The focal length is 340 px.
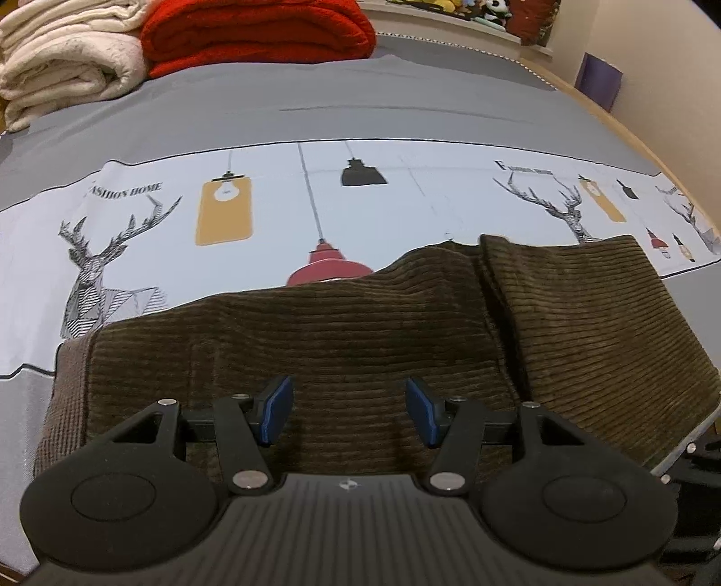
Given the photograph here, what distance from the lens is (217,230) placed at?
0.32m

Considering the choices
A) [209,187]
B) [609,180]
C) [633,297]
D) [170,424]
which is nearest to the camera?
[170,424]

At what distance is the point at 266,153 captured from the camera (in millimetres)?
417

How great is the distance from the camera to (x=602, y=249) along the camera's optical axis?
0.28 metres

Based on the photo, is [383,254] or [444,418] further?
[383,254]

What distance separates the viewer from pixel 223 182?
14.61 inches

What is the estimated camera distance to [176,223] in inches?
12.83

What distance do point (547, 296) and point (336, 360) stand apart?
172 mm

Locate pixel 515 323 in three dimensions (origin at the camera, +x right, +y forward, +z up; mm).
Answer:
(116, 219, -15)

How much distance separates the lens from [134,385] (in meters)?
0.17

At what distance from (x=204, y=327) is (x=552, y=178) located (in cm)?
56.4

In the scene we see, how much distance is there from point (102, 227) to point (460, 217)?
43.2 centimetres

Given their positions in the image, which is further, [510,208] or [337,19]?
[337,19]

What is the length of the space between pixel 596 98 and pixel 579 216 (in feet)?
4.00

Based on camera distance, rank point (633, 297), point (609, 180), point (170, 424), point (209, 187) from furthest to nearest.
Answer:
point (609, 180)
point (209, 187)
point (633, 297)
point (170, 424)

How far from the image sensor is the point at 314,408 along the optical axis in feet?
0.65

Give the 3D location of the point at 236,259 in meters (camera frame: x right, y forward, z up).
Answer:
(-0.110, 0.304, 0.041)

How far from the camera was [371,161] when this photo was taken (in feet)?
1.39

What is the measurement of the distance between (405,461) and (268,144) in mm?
436

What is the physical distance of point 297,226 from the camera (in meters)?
0.34

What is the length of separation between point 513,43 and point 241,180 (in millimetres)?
1539

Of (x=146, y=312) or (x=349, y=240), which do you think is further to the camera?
(x=349, y=240)

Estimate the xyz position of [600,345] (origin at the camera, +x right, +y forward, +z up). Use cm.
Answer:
(20.2, 21.8, -3.5)
